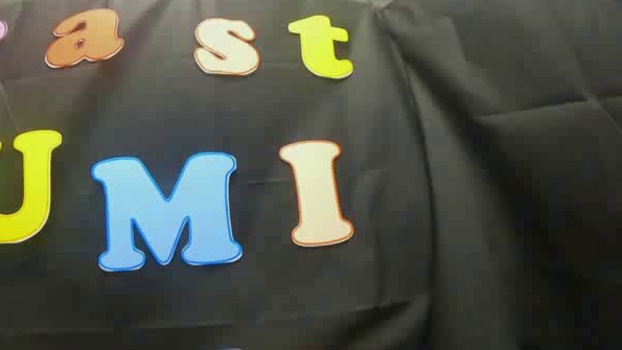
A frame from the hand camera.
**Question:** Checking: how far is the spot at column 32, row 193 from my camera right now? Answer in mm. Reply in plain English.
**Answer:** In camera coordinates, the spot at column 32, row 193 has a depth of 646 mm.

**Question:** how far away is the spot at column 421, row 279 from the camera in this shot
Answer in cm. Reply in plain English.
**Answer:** The estimated depth of the spot at column 421, row 279 from the camera is 93.8 cm.

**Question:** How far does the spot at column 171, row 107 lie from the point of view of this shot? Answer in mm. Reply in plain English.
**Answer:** The distance from the camera to the spot at column 171, row 107 is 830 mm.

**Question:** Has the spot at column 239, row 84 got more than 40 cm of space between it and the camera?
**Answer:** Yes

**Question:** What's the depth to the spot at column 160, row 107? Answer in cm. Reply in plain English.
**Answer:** The spot at column 160, row 107 appears at a camera distance of 81.9 cm.

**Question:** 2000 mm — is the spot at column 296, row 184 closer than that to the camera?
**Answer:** Yes

